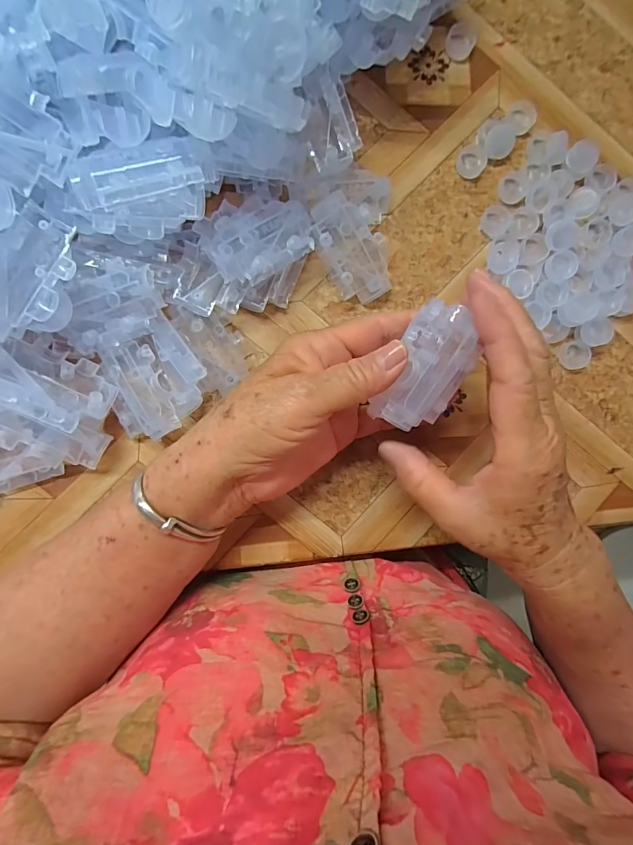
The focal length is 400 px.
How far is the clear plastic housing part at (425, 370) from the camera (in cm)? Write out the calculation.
Edge pixels: (461, 304), (400, 429)
True span ≈ 7.6 cm
Span in the image = √((461 − 400)² + (429 − 304)²) = 139 px
Depth = focal length × true span ÷ span in the image = 400 × 7.6 ÷ 139 = 21.9 cm
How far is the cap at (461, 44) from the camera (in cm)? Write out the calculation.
Edge pixels: (460, 21), (460, 62)
True span ≈ 2.9 cm
Span in the image = 62 − 21 = 41 px
Depth = focal length × true span ÷ span in the image = 400 × 2.9 ÷ 41 = 28.3 cm
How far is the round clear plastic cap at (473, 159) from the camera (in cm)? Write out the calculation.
Edge pixels: (480, 148), (460, 176)
True span ≈ 2.5 cm
Span in the image = √((480 − 460)² + (176 − 148)²) = 34 px
Depth = focal length × true span ÷ span in the image = 400 × 2.5 ÷ 34 = 29.4 cm
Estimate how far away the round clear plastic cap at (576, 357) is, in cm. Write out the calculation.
Edge pixels: (556, 354), (592, 354)
True span ≈ 2.7 cm
Span in the image = 592 − 556 = 36 px
Depth = focal length × true span ÷ span in the image = 400 × 2.7 ÷ 36 = 30.0 cm
